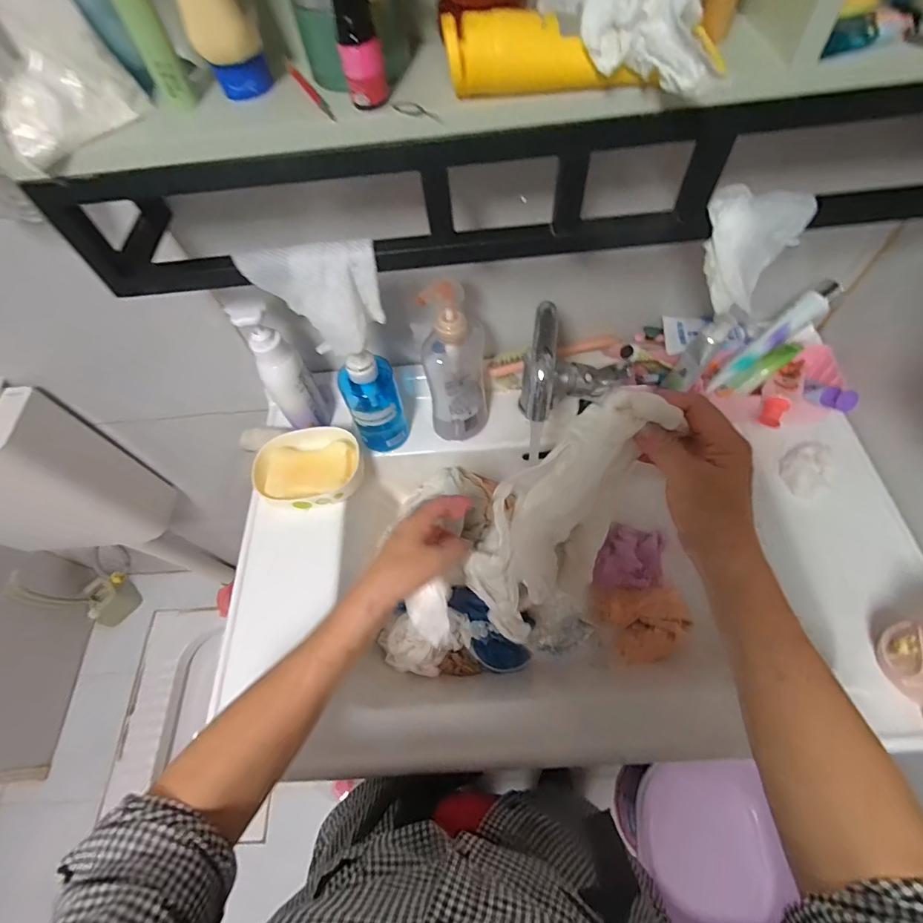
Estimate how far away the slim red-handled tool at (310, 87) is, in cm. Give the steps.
Opposite edges: (285, 61), (335, 120)
Physical size across the line of sight ~ 5.4 cm
Size in the image = sqrt((335 - 285)**2 + (120 - 61)**2) = 77 px
Focal length ~ 460 px
Distance = focal length * physical size / size in the image = 460 * 5.4 / 77 = 32.3 cm
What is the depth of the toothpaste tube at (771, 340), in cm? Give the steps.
Opposite edges: (707, 391), (838, 285)
Physical size across the line of sight ~ 20.4 cm
Size in the image = sqrt((838 - 707)**2 + (391 - 285)**2) = 169 px
Distance = focal length * physical size / size in the image = 460 * 20.4 / 169 = 55.5 cm
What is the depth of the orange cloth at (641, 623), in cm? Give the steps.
Opposite edges: (593, 618), (691, 618)
Physical size across the line of sight ~ 12.9 cm
Size in the image = 691 - 593 = 98 px
Distance = focal length * physical size / size in the image = 460 * 12.9 / 98 = 60.6 cm
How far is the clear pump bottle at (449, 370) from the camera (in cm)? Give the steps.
Opposite edges: (449, 281), (458, 441)
Physical size across the line of sight ~ 19.4 cm
Size in the image = sqrt((458 - 449)**2 + (441 - 281)**2) = 160 px
Distance = focal length * physical size / size in the image = 460 * 19.4 / 160 = 55.8 cm
